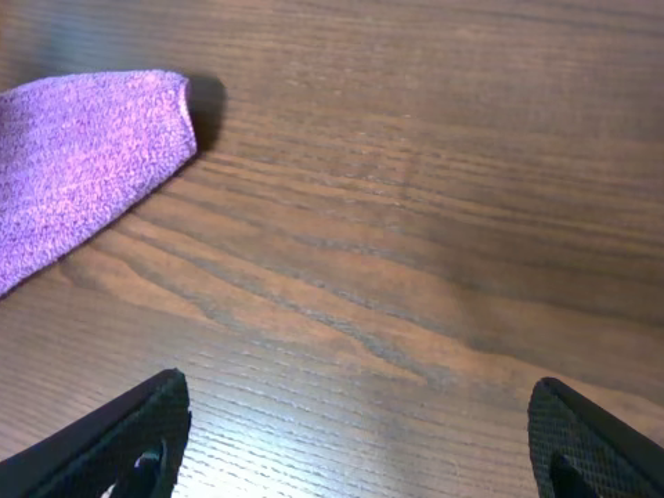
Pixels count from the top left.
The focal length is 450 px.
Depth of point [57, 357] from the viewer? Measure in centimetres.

24.3cm from the camera.

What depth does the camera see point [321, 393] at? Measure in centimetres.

20.6cm or so.

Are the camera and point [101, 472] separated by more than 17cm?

No

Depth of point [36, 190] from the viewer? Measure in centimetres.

25.4cm.

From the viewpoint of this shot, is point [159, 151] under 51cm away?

Yes

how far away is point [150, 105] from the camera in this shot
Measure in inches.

9.7in from the camera.

